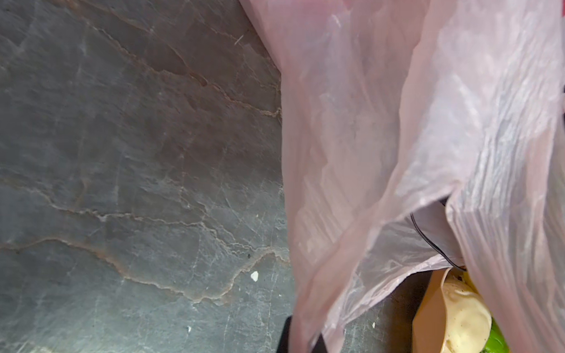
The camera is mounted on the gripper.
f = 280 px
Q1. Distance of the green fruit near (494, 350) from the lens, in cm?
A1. 29.7 centimetres from the camera.

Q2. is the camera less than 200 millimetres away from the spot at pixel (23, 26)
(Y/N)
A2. Y

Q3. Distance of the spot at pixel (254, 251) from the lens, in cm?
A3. Depth: 19.6 centimetres.

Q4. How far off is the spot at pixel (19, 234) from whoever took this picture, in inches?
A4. About 5.1 inches from the camera.

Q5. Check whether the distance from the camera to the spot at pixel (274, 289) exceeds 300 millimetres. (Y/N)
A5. N

